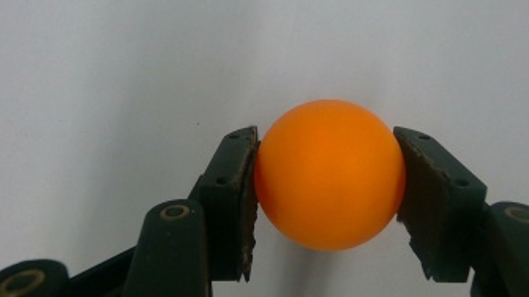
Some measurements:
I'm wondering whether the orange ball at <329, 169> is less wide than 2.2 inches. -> Yes.
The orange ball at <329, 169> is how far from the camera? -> Around 7.4 centimeters.
